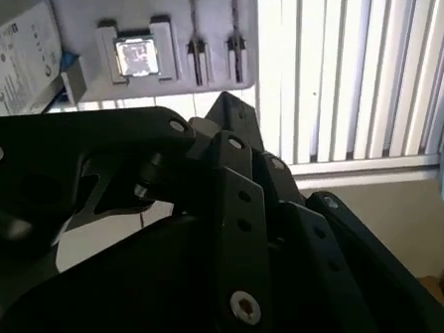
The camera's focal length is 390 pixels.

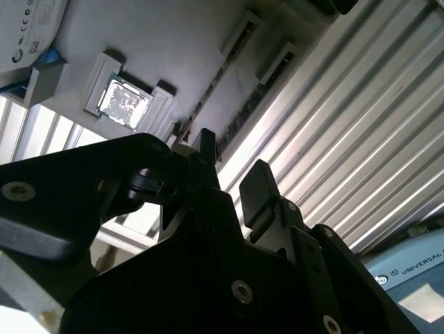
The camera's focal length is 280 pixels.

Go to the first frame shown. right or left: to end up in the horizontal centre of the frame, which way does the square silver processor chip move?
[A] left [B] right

[B]

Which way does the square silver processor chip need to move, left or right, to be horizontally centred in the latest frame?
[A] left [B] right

[B]

